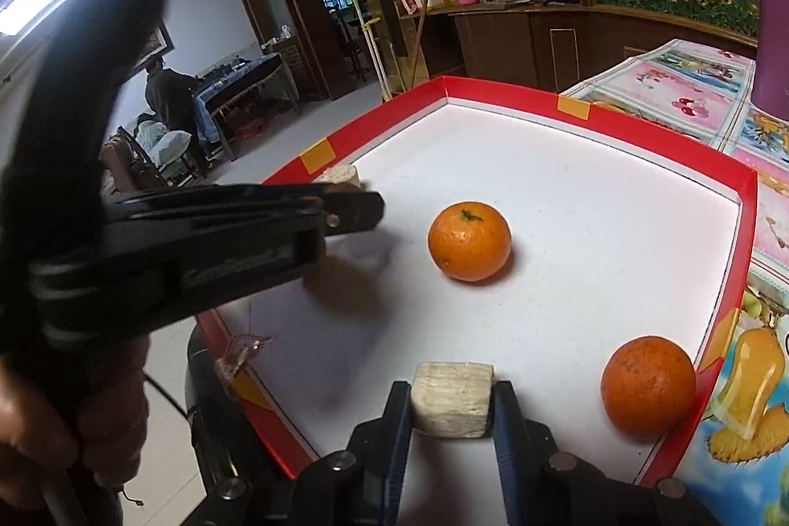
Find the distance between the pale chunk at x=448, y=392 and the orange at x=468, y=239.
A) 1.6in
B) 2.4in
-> B)
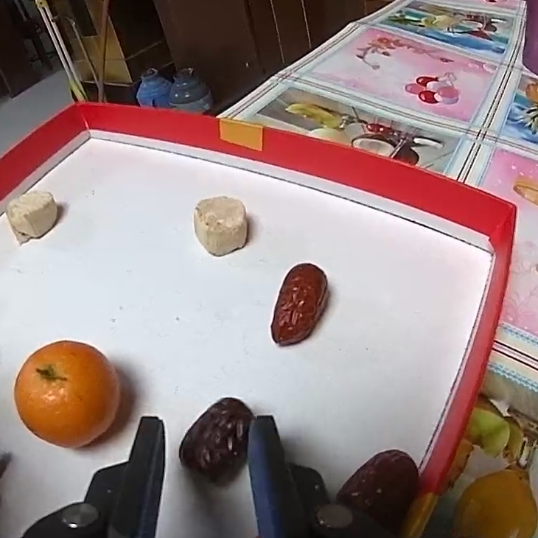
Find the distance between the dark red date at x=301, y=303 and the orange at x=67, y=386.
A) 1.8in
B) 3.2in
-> B)
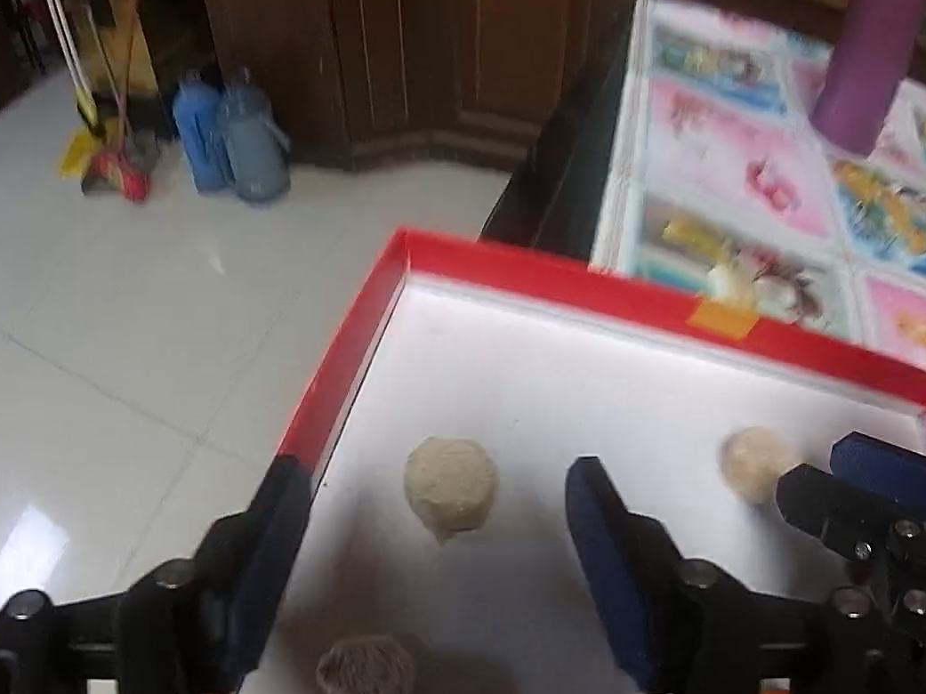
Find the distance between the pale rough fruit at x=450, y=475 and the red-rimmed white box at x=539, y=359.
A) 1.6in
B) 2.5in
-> B)
